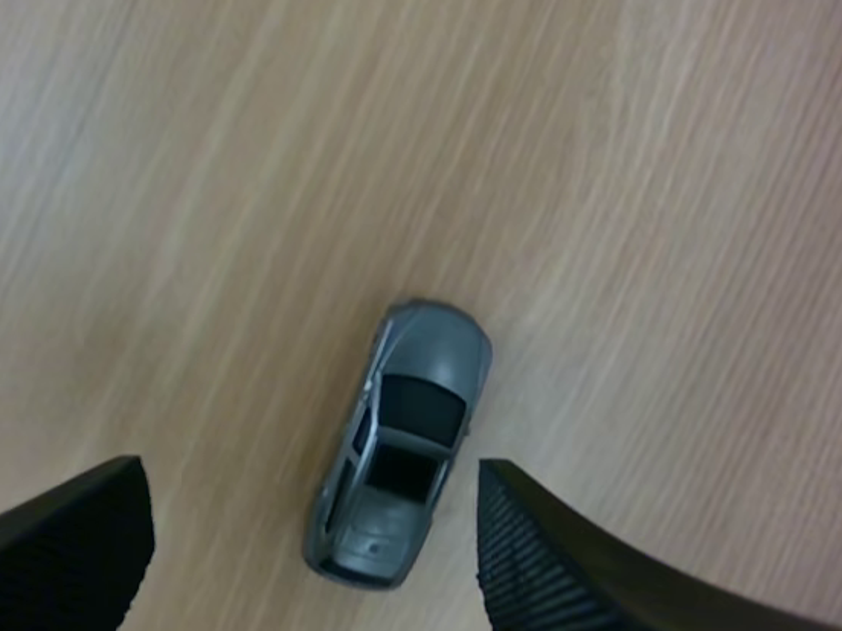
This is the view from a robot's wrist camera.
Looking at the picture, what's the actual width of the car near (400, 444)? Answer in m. 0.025 m
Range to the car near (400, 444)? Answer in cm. 13.2 cm
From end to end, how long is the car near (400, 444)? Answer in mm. 68 mm
